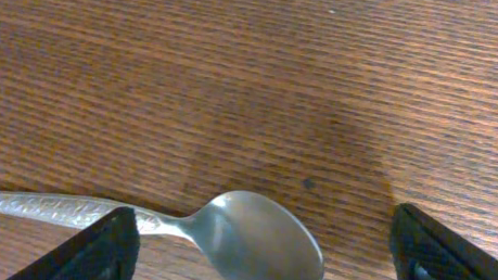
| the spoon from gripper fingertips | 0.4in |
